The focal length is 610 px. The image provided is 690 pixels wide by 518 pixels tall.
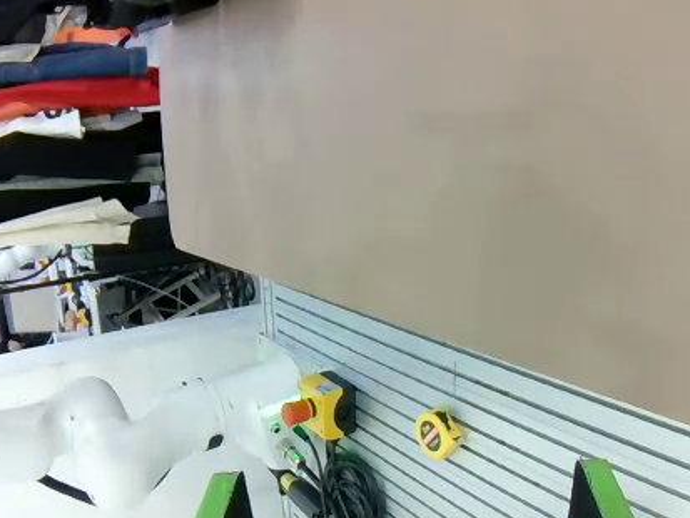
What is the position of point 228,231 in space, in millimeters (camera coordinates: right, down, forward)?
(-164, -40, 840)

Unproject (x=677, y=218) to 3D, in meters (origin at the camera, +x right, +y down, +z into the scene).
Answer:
(0.180, -0.025, 0.297)

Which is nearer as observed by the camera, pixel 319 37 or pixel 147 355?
pixel 319 37

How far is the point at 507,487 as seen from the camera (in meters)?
0.633

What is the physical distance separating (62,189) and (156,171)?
0.307 m

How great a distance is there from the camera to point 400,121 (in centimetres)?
49.1

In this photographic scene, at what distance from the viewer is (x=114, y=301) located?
351.0cm

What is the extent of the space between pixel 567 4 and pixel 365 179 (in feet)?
0.835

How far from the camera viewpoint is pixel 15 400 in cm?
166.0

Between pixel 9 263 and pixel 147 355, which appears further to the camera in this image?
pixel 9 263

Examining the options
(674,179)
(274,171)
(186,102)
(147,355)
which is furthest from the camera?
(147,355)

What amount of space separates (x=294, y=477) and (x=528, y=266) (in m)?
0.815

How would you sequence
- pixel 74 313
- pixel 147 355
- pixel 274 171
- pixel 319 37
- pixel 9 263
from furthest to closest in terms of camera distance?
pixel 74 313 → pixel 9 263 → pixel 147 355 → pixel 274 171 → pixel 319 37

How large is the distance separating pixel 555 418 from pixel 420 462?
263mm

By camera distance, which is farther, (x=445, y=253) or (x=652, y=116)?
(x=445, y=253)

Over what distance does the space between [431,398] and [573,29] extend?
506mm

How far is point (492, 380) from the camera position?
2.092ft

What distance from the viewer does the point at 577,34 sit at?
33.6cm

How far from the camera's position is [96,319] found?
3012 millimetres

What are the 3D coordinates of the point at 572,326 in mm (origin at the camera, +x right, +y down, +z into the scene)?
(146, 43, 372)

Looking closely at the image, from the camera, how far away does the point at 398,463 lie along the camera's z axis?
32.08 inches

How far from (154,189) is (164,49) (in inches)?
45.70

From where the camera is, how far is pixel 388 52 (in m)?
0.491
